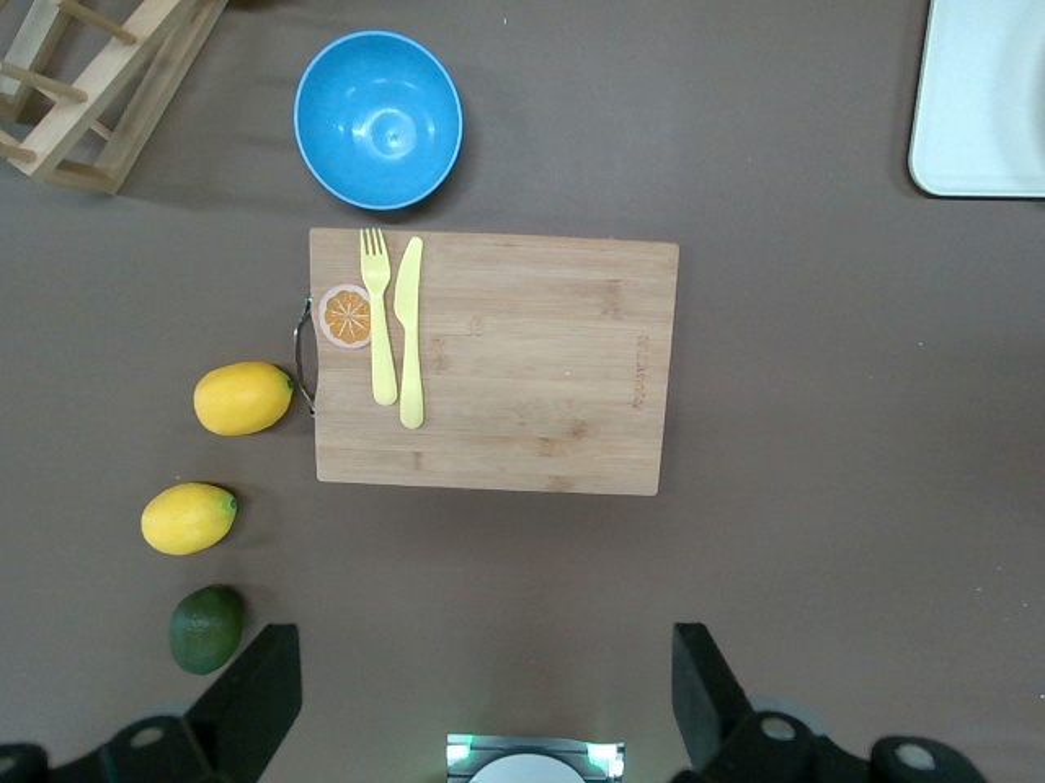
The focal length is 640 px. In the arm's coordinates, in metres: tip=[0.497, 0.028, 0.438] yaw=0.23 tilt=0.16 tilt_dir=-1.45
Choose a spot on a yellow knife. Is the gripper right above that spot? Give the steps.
Yellow knife: pixel (409, 281)
Spot straight below the gripper: (523, 351)
Offset right in the image ≈ -0.102 m
Offset up in the image ≈ 0.066 m
Image right, in the arm's axes = (cos(yaw), sin(yaw)) = (cos(0.23), sin(0.23)) = (0.974, 0.228)
Image up, in the arm's axes = (-sin(yaw), cos(yaw)) = (-0.228, 0.974)
Move = offset right * image right + offset up * image up = -0.102 * (0.974, 0.228) + 0.066 * (-0.228, 0.974) = (-0.114, 0.041) m
Goal = tip + move = (0.497, 0.028) + (-0.114, 0.041) = (0.383, 0.069) m
Length of the move = sqrt((-0.114)^2 + 0.041^2) = 0.121 m
Lined up (within 0.02 m)? 0.121 >= 0.02, so no
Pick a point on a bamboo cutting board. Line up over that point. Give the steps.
Bamboo cutting board: pixel (546, 330)
Spot straight below the gripper: (523, 351)
Offset right in the image ≈ 0.021 m
Offset up in the image ≈ 0.019 m
Image right, in the arm's axes = (cos(yaw), sin(yaw)) = (cos(0.23), sin(0.23)) = (0.974, 0.228)
Image up, in the arm's axes = (-sin(yaw), cos(yaw)) = (-0.228, 0.974)
Move = offset right * image right + offset up * image up = 0.021 * (0.974, 0.228) + 0.019 * (-0.228, 0.974) = (0.016, 0.023) m
Goal = tip + move = (0.497, 0.028) + (0.016, 0.023) = (0.513, 0.051) m
Length of the move = sqrt(0.016^2 + 0.023^2) = 0.028 m
Lined up already (within 0.02 m)? 0.028 >= 0.02, so no
